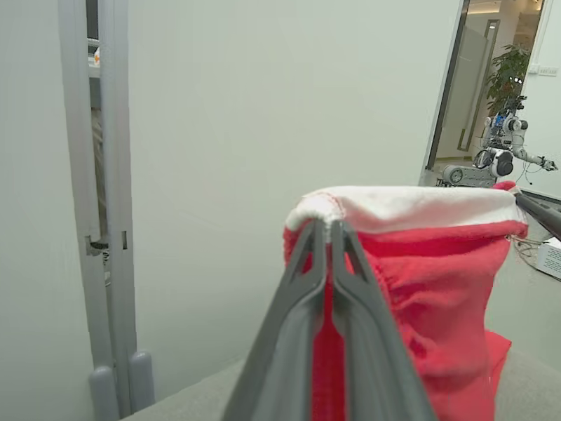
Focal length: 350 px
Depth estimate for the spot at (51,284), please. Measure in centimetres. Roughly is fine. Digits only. 57
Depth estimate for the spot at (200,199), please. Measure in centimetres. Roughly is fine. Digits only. 68
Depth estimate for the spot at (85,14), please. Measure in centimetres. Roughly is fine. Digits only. 48
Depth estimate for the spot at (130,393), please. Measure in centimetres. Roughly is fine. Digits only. 73
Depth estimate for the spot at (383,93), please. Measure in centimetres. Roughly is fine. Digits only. 92
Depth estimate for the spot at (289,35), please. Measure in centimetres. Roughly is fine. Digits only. 68
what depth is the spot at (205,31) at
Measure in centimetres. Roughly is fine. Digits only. 58
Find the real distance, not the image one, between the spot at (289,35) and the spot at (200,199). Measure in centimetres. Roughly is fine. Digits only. 37
